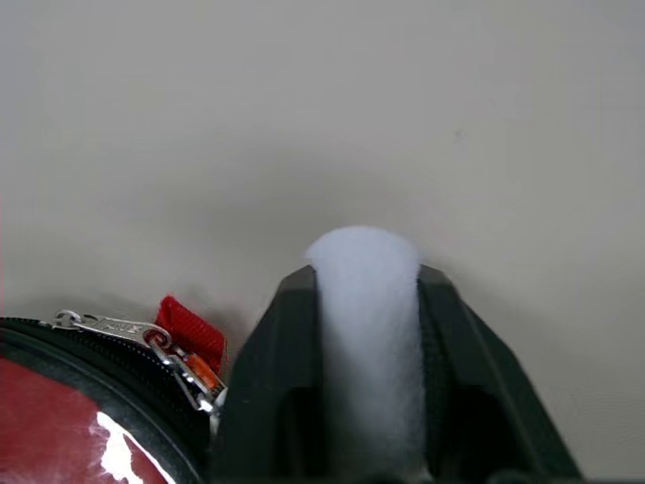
<question>What depth does the camera see the surface at (501, 362) at? Roughly is fine.</question>
<answer>0.06 metres.</answer>
<question>Camera distance of the surface at (75, 373)? Roughly is fine.</question>
<answer>0.10 metres.</answer>
<question>distance from camera to the zipper slider at pixel (152, 338)? Roughly is fine.</question>
<answer>0.11 metres.</answer>
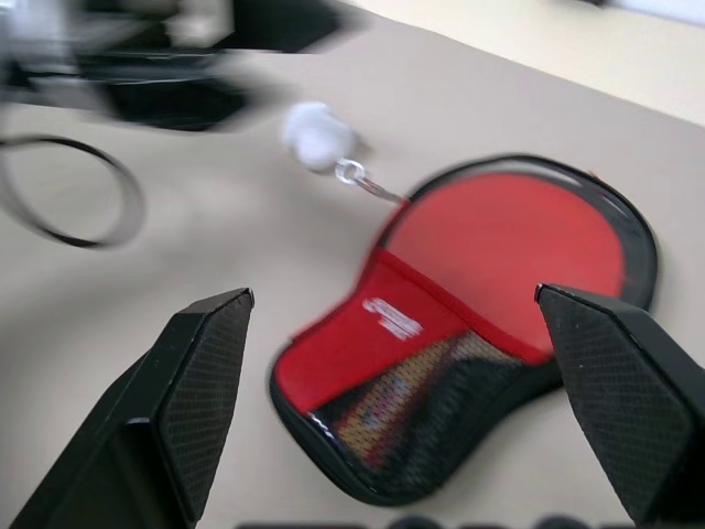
<question>What depth does the camera see the surface at (661, 428) at? Roughly is fine.</question>
<answer>0.06 metres.</answer>
<question>Camera distance of the surface at (452, 342)? Roughly is fine.</question>
<answer>0.25 metres.</answer>
<question>distance from camera to the surface at (180, 505)? Roughly is fine.</question>
<answer>0.07 metres.</answer>
